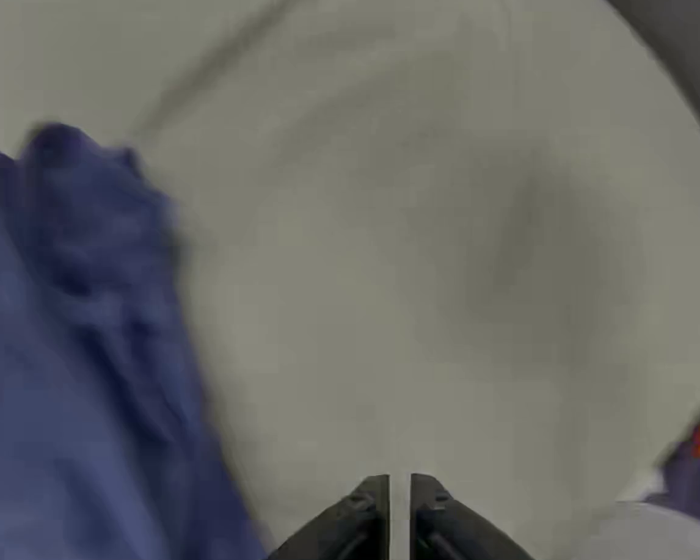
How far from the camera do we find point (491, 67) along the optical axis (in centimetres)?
20.9

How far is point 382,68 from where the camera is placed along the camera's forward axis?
7.02 inches

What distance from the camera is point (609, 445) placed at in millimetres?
151

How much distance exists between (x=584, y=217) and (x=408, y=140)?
12.4 centimetres

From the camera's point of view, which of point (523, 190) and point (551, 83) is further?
point (551, 83)

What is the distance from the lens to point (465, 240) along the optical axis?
0.529 feet

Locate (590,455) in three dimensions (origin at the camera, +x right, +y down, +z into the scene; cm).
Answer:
(13.7, 9.8, 14.9)

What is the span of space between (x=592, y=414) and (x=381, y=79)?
22.3cm

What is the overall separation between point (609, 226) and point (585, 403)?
126 mm

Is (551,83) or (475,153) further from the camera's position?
(551,83)

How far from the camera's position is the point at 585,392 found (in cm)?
15.5

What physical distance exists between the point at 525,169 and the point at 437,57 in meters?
0.095

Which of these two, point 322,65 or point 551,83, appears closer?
point 322,65

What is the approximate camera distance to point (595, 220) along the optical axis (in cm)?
19.1

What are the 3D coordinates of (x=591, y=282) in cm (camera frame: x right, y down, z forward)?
(14.2, -0.2, 17.3)

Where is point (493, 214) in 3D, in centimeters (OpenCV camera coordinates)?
(7.2, -3.5, 16.6)

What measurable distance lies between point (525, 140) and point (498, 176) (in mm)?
47

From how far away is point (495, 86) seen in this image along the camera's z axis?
0.201 m

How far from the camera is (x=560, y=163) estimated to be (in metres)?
0.195

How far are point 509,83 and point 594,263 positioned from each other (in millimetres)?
140

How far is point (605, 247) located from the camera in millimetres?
186
